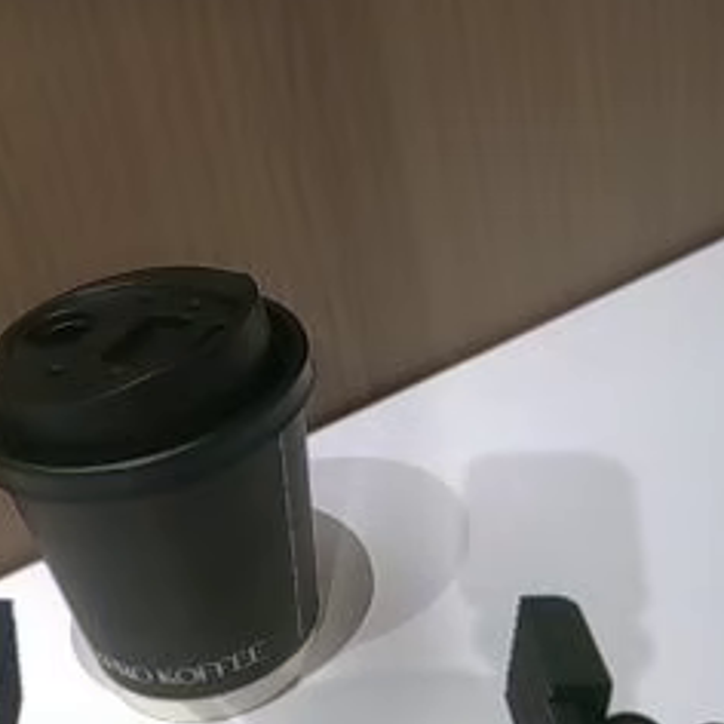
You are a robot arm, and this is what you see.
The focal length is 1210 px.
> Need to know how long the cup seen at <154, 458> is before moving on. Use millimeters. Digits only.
115
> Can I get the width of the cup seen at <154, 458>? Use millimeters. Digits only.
71
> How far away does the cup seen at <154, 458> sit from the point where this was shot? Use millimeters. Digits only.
273
